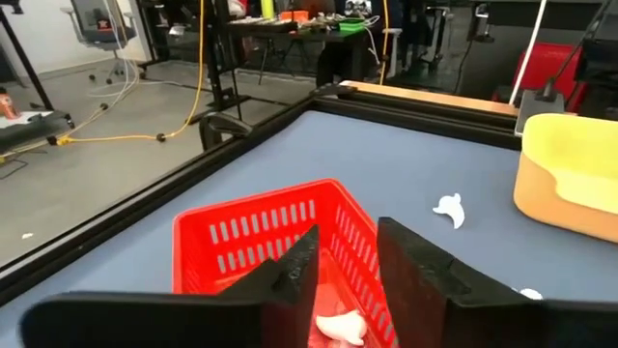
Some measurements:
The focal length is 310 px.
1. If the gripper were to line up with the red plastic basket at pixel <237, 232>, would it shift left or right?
Left
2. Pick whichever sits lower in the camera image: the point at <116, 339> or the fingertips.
The point at <116, 339>
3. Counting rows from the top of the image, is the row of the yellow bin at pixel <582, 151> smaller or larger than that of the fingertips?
Smaller
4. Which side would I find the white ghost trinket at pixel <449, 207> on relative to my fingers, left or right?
Right
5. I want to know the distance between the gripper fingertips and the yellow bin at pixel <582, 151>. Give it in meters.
0.321 meters
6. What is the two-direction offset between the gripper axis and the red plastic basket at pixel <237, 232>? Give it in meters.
0.062 meters left, 0.053 meters down
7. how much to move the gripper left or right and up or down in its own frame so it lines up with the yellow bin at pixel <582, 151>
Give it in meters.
0.253 meters right, 0.024 meters down
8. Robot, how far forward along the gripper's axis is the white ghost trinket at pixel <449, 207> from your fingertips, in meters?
0.157 meters
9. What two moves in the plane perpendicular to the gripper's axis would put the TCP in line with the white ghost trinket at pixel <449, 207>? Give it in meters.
0.112 meters right, 0.065 meters down
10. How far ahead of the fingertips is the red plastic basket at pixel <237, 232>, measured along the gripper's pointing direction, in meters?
0.092 meters
